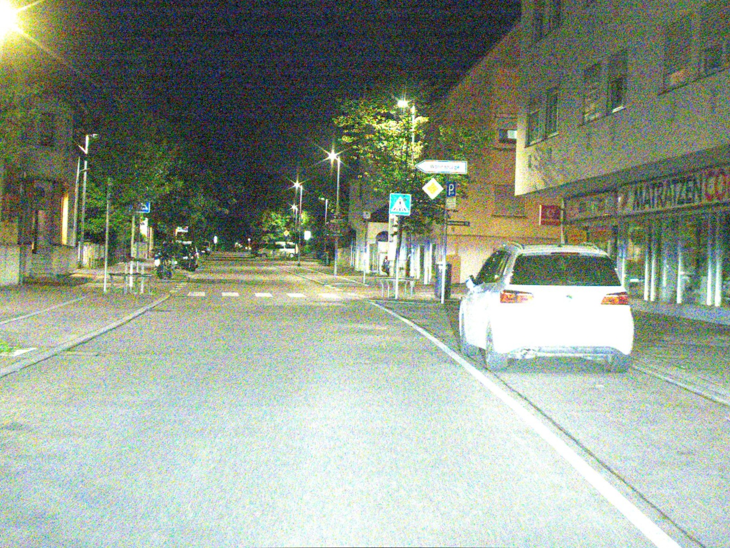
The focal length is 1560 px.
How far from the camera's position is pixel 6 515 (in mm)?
8960

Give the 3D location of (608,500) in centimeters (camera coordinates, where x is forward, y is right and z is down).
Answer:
(971, 151, 140)

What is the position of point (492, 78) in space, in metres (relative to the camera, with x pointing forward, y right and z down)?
(61.38, 4.99, -7.62)

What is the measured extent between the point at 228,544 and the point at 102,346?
15786 millimetres

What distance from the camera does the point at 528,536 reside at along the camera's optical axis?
8504mm

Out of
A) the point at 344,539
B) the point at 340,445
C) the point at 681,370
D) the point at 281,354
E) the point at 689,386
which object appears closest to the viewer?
the point at 344,539

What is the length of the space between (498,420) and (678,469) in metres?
3.23

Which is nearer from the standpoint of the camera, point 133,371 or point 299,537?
point 299,537

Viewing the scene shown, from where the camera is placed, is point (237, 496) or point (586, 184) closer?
point (237, 496)

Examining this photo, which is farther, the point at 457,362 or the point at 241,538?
the point at 457,362

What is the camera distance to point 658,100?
32.6 meters

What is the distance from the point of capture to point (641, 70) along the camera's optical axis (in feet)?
112

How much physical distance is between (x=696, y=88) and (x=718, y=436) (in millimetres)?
17788

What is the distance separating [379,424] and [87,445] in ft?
9.21

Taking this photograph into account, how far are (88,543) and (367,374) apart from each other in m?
10.9

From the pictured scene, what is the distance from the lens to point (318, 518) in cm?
900

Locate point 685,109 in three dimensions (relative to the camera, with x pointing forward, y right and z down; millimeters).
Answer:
(30510, 6277, -3188)

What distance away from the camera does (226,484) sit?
10244 millimetres

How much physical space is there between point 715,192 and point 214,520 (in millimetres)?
25329

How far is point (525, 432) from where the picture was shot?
13247 millimetres

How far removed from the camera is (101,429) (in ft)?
42.9

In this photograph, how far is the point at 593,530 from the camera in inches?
343

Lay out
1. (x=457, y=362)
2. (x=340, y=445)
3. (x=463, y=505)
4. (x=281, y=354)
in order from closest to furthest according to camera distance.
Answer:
(x=463, y=505)
(x=340, y=445)
(x=457, y=362)
(x=281, y=354)
